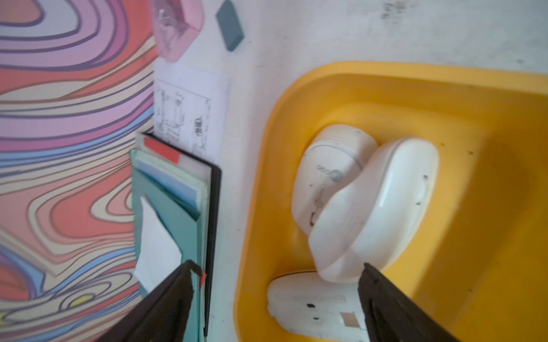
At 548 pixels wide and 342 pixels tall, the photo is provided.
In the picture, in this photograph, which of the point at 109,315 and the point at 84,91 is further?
the point at 109,315

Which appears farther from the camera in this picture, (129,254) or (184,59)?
(129,254)

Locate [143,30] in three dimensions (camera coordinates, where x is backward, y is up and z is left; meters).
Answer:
(-0.343, 0.233, 0.237)

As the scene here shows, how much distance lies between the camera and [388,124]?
14.2 centimetres

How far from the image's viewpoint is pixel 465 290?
12.4cm

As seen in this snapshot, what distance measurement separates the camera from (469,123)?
0.114 meters

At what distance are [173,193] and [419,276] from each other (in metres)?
0.313

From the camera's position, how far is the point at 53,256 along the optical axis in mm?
339

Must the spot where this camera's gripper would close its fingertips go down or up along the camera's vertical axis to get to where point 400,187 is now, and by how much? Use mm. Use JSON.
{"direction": "up", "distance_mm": 41}

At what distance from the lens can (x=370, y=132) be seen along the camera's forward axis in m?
0.151

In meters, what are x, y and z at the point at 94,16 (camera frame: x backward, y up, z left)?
(-0.298, 0.221, 0.282)

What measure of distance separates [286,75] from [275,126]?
7.5 cm

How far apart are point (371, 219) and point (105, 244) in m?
0.511

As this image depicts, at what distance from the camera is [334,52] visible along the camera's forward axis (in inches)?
6.27

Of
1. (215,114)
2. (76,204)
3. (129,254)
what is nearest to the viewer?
(215,114)

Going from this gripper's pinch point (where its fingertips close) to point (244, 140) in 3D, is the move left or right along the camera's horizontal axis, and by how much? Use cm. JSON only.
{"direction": "left", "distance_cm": 3.8}

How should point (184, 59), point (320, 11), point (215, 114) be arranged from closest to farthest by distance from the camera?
point (320, 11) → point (215, 114) → point (184, 59)

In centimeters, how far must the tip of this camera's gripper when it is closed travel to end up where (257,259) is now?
8.4

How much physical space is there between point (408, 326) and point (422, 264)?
102 mm

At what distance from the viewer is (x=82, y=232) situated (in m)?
0.361

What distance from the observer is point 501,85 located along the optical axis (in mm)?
78

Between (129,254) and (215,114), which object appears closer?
(215,114)

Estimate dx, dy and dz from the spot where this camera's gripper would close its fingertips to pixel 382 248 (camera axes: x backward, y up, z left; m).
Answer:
(-0.015, 0.007, -0.062)

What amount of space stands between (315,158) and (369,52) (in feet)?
0.280

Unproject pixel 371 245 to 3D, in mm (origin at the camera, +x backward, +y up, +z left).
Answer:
(-110, -42, -56)

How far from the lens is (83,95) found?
0.312m

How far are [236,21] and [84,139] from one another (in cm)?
32.6
